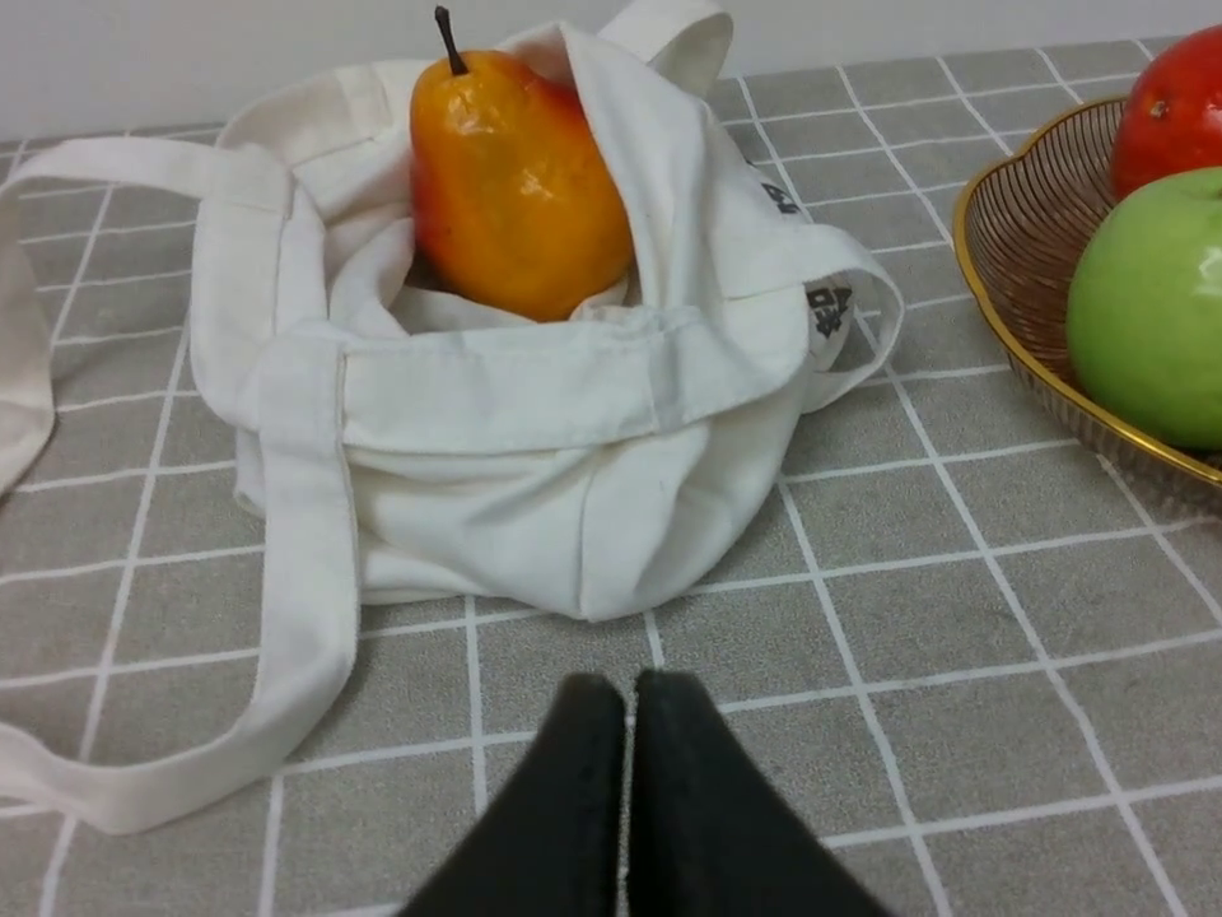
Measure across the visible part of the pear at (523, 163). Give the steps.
Physical size ≈ 6.2 cm
Opposite edges: (412, 166), (604, 162)
Size in pixels = √((604 - 412)² + (166 - 162)²) = 192 px
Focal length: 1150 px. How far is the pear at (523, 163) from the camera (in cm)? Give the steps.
Distance = focal length × physical size / size in pixels = 1150 × 6.2 / 192 = 37.1 cm
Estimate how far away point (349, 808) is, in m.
0.270
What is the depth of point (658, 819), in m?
0.091
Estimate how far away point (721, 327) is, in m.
0.327
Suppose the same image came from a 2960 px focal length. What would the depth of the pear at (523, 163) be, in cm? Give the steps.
Distance = focal length × physical size / size in pixels = 2960 × 6.2 / 192 = 95.6 cm
